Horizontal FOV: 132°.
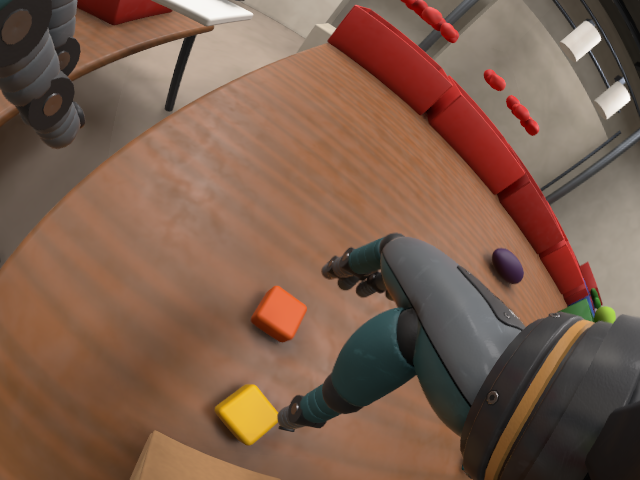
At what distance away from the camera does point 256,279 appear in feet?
1.10

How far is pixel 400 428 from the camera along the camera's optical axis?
33.4cm

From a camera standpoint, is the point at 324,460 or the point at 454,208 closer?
the point at 324,460

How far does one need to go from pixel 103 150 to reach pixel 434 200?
1.49 m

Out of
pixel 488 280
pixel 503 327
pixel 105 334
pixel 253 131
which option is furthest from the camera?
pixel 488 280

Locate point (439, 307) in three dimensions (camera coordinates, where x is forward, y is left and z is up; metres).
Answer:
(0.083, -0.039, -0.022)

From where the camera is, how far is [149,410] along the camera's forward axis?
7.73 inches

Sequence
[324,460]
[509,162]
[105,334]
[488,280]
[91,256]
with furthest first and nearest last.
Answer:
[509,162] > [488,280] > [324,460] > [91,256] > [105,334]

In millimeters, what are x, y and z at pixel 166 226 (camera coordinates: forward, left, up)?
(298, 184, 16)

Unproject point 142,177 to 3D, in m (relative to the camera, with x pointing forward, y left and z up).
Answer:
(0.304, 0.232, 0.082)

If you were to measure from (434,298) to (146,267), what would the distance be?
28.9 cm

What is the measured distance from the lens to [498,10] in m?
2.19

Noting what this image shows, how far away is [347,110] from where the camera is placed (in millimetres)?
714

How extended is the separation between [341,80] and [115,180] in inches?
30.82

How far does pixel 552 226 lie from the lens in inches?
48.95

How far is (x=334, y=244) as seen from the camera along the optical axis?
17.21 inches

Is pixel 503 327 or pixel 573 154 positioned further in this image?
pixel 573 154

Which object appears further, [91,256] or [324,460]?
[324,460]

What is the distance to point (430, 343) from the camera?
77 mm

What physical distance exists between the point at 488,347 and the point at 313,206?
40.1 cm

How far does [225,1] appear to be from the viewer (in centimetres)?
66.4

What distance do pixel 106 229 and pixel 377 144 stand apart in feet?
2.14

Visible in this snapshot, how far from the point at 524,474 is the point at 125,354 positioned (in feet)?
0.99
